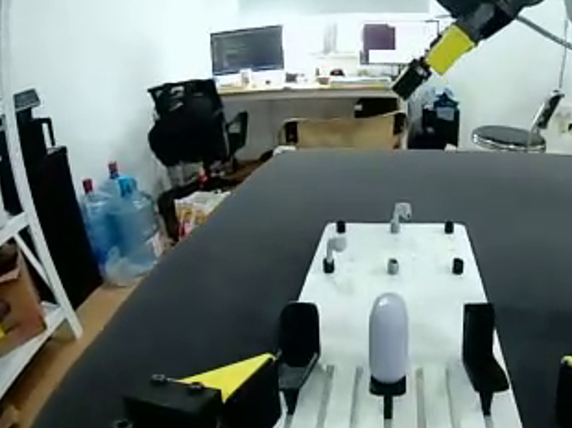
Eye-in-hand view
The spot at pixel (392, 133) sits 142.4 cm from the camera.
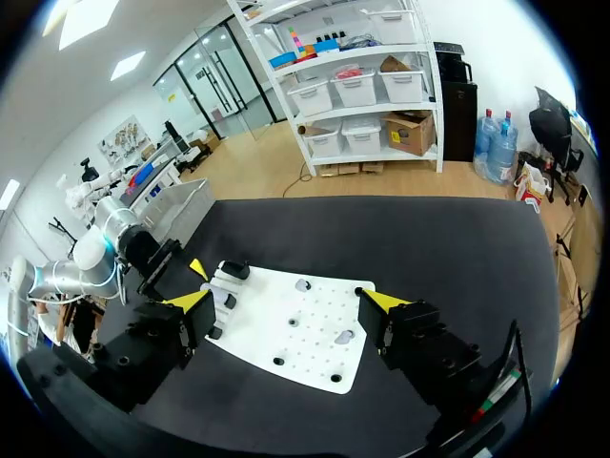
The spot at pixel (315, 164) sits 175.8 cm from the camera.
